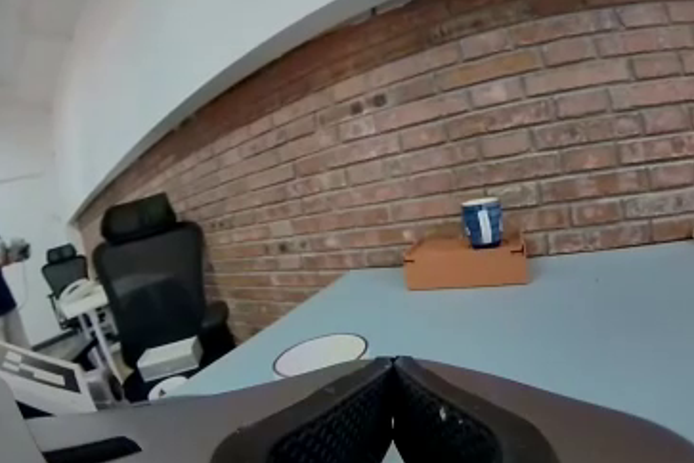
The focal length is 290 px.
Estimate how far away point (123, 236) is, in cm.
98.3
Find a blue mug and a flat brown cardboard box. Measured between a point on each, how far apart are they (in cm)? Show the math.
Blue mug: at (480, 222), depth ≈ 51.1 cm
Flat brown cardboard box: at (467, 264), depth ≈ 53.3 cm
Difference in the image plane ≈ 8.2 cm
Depth difference = 53.3 - 51.1 = 2.2 cm
Straight-line distance = sqrt(difference in the image plane^2 + depth difference^2) = sqrt(8.2^2 + 2.2^2) = 8.5 cm
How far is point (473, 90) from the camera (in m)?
0.604
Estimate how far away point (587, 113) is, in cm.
51.6
